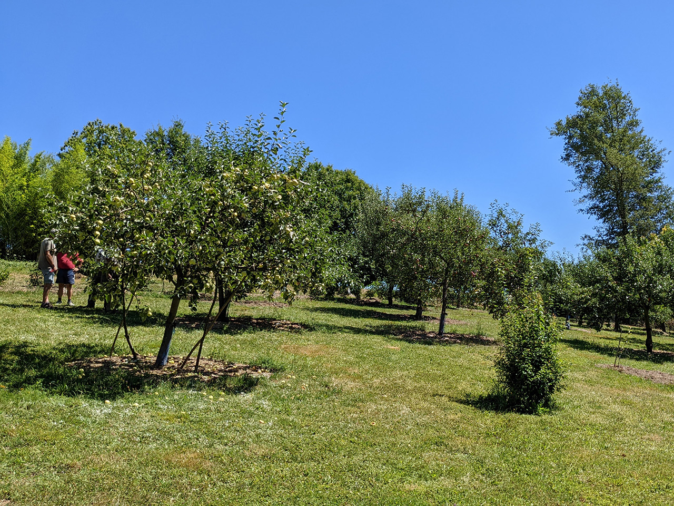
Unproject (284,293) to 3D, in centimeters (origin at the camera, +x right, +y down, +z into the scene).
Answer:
(-97, 74, 838)

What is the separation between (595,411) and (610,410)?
1.74 ft

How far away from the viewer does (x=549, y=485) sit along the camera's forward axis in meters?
5.48

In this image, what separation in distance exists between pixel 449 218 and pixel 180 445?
48.3 feet

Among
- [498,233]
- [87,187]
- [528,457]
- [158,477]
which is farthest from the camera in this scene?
[498,233]

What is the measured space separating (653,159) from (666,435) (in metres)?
37.4

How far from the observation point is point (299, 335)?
48.5 ft

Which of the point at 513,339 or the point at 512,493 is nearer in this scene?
the point at 512,493

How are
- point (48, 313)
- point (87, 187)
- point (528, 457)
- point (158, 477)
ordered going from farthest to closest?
point (48, 313), point (87, 187), point (528, 457), point (158, 477)

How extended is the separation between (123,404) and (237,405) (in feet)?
5.54

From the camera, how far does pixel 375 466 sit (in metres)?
5.58

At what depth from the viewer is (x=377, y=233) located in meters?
28.4

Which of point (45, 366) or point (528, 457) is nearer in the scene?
point (528, 457)

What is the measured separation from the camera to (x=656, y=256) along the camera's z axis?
2008 centimetres

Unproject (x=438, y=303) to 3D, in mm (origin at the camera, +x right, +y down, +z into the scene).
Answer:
(6956, 3433, 30969)

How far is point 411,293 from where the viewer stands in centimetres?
1961

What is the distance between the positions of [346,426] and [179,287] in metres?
3.59

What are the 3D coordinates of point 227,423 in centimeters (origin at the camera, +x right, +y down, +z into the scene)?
(-157, 244, 650)

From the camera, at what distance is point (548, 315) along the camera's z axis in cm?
867

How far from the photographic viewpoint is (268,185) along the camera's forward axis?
7.64 metres

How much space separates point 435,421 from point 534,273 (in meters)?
7.88

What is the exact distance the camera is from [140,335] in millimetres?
11430

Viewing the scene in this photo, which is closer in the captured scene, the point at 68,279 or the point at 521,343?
the point at 521,343
